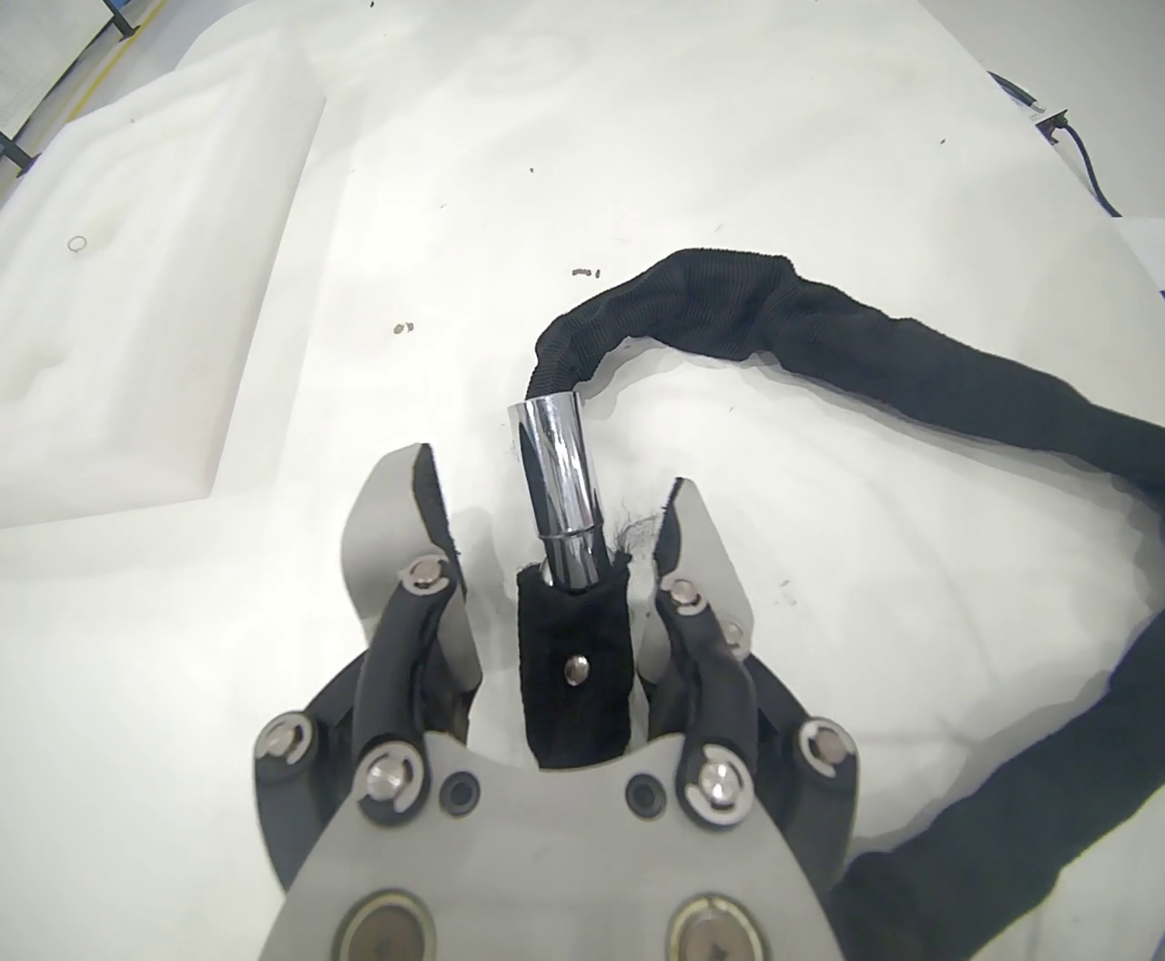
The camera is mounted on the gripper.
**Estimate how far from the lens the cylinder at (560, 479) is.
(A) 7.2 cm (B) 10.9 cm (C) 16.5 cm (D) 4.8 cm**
(B) 10.9 cm

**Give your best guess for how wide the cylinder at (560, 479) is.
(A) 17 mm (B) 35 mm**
(A) 17 mm

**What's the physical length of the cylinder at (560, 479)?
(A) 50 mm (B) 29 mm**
(A) 50 mm

